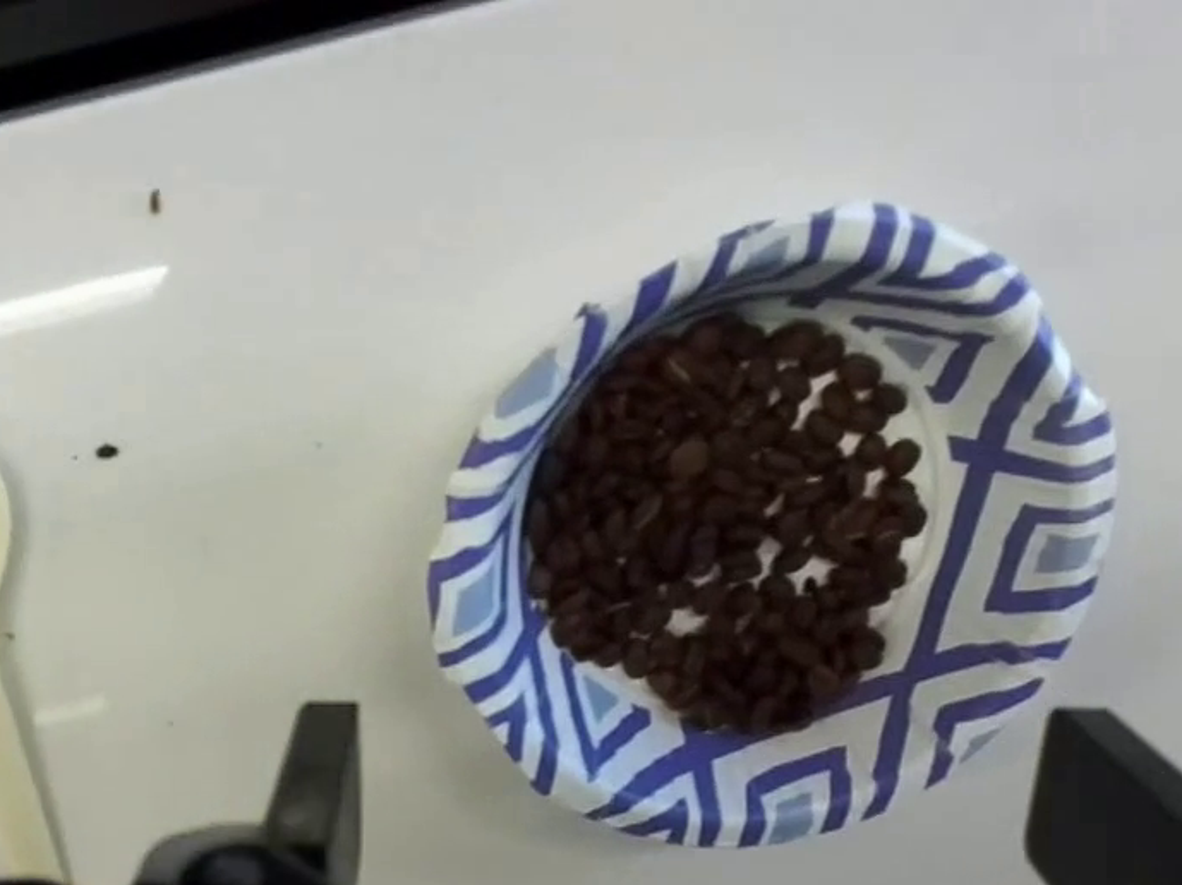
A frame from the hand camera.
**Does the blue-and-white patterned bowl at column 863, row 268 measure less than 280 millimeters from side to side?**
Yes.

